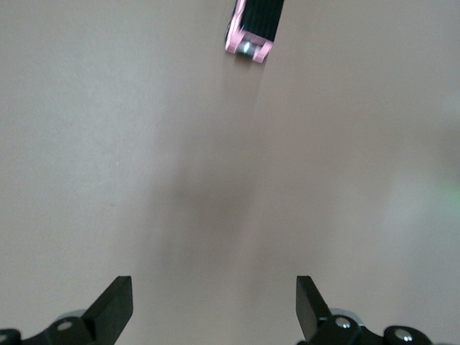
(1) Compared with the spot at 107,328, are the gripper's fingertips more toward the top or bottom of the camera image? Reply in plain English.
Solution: The gripper's fingertips are nearer the top of the camera image than the spot at 107,328.
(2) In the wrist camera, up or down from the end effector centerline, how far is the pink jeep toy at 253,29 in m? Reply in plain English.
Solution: Around 0.202 m up, I think.
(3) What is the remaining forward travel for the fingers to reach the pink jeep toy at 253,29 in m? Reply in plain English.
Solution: Approximately 0.140 m.
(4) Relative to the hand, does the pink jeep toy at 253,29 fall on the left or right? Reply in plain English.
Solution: Right, I think.
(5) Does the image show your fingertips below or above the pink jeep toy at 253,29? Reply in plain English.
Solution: In the image, the fingertips are below the pink jeep toy at 253,29.
